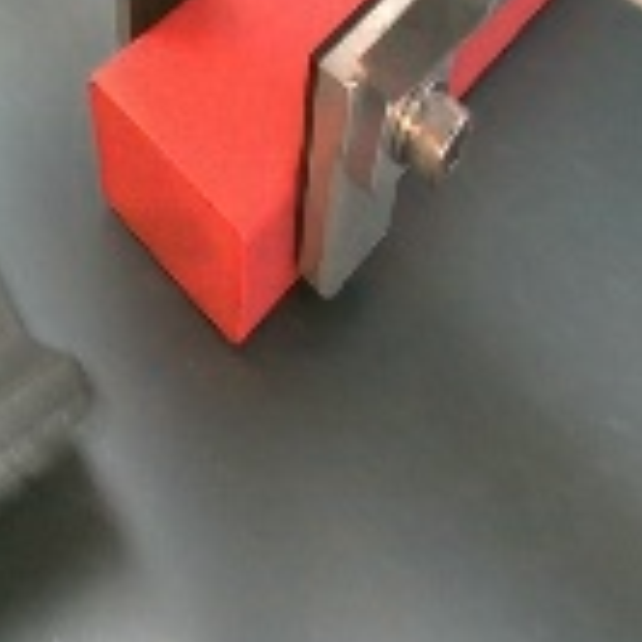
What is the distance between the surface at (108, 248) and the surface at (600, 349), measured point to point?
9.7 centimeters
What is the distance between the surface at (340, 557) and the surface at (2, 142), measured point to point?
9.6 centimeters
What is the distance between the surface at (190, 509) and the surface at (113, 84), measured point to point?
5.7 centimeters
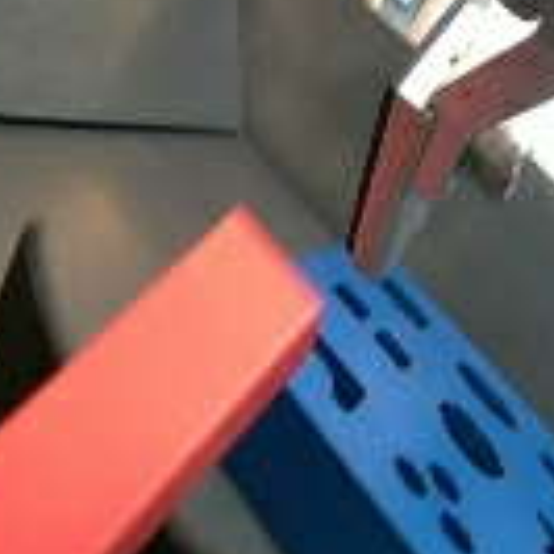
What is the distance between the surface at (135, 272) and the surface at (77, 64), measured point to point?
14.2 centimeters
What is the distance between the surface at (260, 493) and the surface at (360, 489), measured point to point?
5.0 centimeters
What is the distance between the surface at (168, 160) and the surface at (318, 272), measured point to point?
16.4 centimeters
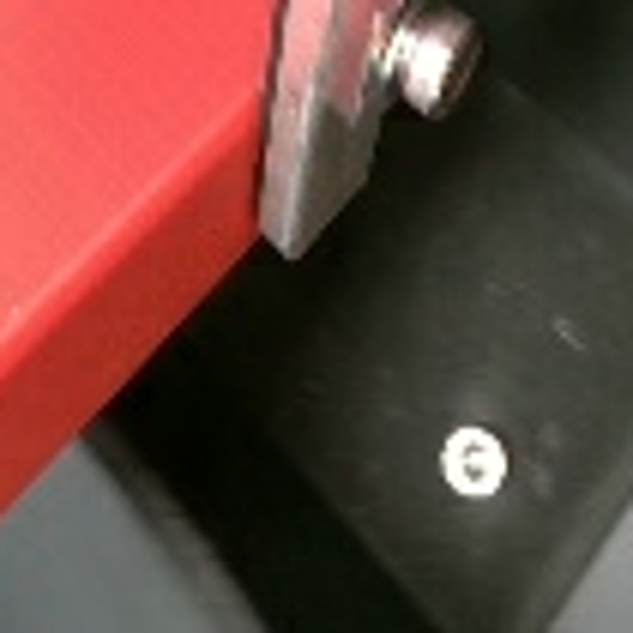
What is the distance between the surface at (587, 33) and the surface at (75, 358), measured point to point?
9.6 centimeters
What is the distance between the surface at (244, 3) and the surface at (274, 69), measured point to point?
2.1 centimeters
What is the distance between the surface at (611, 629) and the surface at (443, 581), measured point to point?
3.0 centimeters
